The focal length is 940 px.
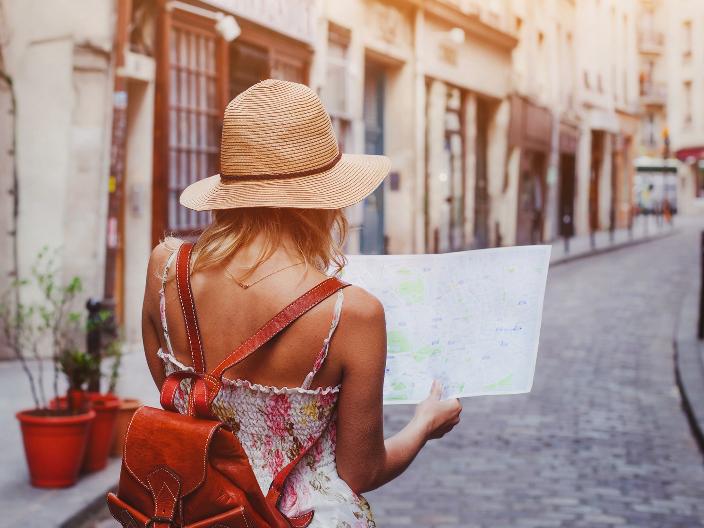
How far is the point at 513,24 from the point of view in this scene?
25.4 metres

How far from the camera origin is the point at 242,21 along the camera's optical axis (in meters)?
13.2

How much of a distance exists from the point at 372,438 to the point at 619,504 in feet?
12.4

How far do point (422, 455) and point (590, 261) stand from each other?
52.9 ft

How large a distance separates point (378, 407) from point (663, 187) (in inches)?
2514

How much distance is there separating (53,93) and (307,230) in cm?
830

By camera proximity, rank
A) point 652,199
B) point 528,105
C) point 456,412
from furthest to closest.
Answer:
1. point 652,199
2. point 528,105
3. point 456,412

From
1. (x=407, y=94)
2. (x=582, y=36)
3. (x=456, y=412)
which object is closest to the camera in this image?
(x=456, y=412)

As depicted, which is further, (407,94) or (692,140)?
(692,140)

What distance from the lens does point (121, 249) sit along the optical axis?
1082 centimetres

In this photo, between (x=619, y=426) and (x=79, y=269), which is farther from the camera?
(x=79, y=269)

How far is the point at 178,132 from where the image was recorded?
38.4ft

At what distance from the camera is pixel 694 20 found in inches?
1938

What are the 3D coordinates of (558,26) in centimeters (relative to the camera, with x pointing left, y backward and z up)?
(-658, -2996, 758)

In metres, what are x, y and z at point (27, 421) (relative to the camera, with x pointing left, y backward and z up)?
(1.74, -5.06, -0.84)

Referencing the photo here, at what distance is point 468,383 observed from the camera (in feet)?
6.61

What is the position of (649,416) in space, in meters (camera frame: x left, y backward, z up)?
(-2.33, -7.32, -1.20)

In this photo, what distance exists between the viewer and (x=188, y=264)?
5.92 ft

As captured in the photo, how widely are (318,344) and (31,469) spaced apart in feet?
13.3

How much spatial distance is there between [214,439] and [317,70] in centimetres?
1432

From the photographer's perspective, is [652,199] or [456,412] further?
[652,199]

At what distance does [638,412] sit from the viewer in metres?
7.44

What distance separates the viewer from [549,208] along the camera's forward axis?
2946 centimetres
